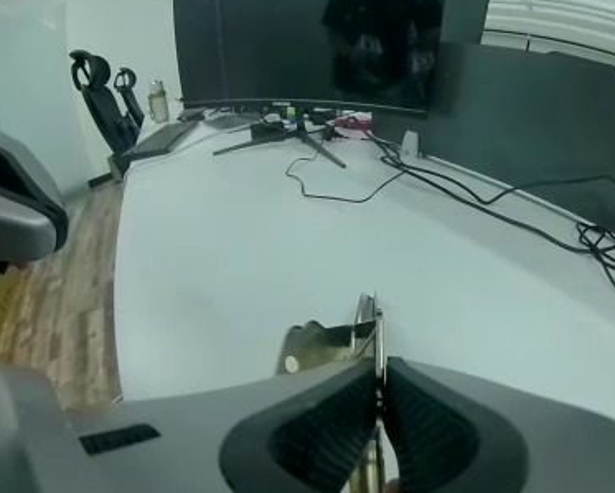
The distance of the surface at 347,116 from the surface at 421,347 is about 30.7 in.
Of the surface at 480,78 and the surface at 421,347, the one with the larger depth is the surface at 480,78.
Along the camera's viewing axis, the surface at 454,291 is 8.2 in out.
